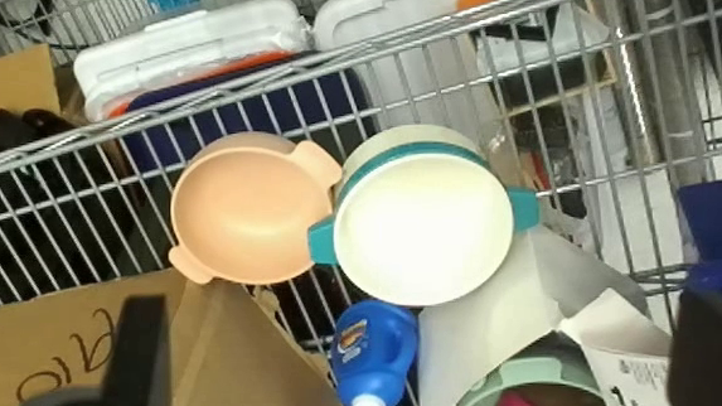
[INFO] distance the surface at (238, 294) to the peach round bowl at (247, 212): 75 millimetres
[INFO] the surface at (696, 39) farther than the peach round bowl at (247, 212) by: 536 millimetres
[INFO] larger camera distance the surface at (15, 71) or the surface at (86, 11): the surface at (86, 11)
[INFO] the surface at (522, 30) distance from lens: 1040 millimetres
